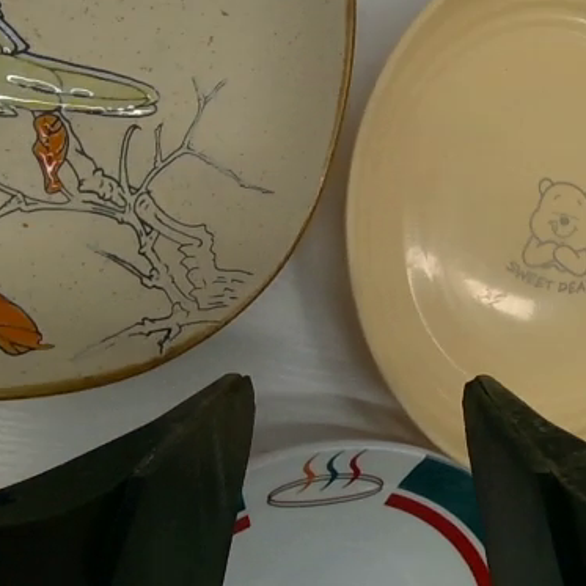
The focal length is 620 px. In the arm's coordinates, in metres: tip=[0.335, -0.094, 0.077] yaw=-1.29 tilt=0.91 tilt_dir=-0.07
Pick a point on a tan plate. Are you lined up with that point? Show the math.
Tan plate: pixel (561, 198)
Going straight down, the gripper lands at: (288, 360)
Offset right in the picture ≈ 0.112 m
Offset up in the picture ≈ 0.059 m
Picture right, in the arm's axes = (cos(yaw), sin(yaw)) = (cos(-1.29), sin(-1.29)) = (0.277, -0.961)
Picture up, in the arm's axes = (-sin(yaw), cos(yaw)) = (0.961, 0.277)
Move = offset right × picture right + offset up × picture up = 0.112 × (0.277, -0.961) + 0.059 × (0.961, 0.277) = (0.088, -0.091) m
Target = tip + move = (0.335, -0.094) + (0.088, -0.091) = (0.423, -0.185) m
Distance to move = √(0.088² + (-0.091)²) = 0.127 m
Lined up (within 0.02 m)? 0.127 ≥ 0.02, so no
